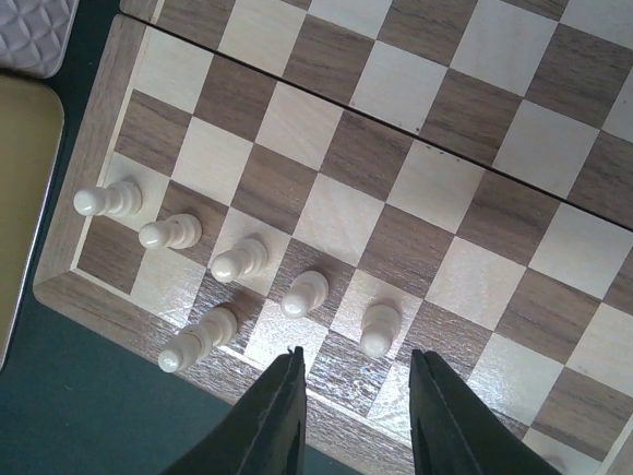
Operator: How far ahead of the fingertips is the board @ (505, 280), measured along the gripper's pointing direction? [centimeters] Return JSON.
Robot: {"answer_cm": 7.2}
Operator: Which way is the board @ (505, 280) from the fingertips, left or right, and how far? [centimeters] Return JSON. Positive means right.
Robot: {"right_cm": 6.0}
